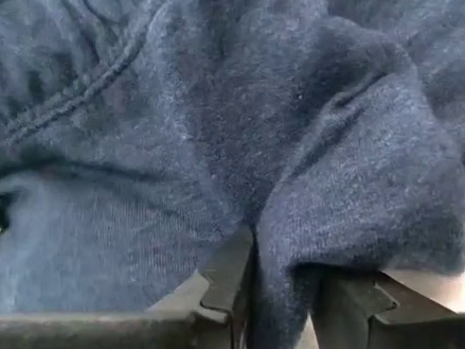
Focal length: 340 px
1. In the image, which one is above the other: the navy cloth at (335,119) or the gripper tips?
In the image, the navy cloth at (335,119) is above the gripper tips.
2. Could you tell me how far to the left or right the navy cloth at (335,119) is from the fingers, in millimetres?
The lateral move that lines the hand up with the navy cloth at (335,119) is 19 mm to the right.
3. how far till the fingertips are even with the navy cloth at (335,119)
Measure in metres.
Along the gripper's pointing direction, the navy cloth at (335,119) lies ahead of the fingertips by 0.015 m.
